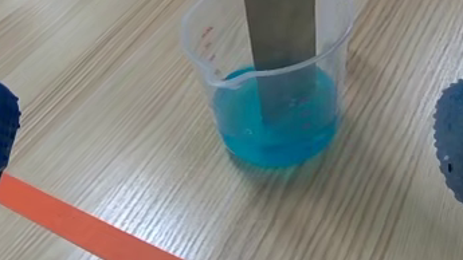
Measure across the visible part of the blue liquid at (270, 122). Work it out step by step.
Physical size ~ 6.7 cm
Opposite edges: (220, 131), (337, 111)
Size in the image = sqrt((337 - 220)**2 + (131 - 111)**2) = 119 px
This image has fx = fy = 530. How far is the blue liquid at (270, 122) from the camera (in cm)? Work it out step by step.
Distance = focal length * physical size / size in the image = 530 * 6.7 / 119 = 29.8 cm
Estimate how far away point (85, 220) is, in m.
0.317
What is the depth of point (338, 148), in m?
0.317
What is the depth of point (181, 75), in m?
0.401
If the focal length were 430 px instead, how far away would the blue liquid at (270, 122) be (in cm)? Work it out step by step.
Distance = focal length * physical size / size in the image = 430 * 6.7 / 119 = 24.2 cm
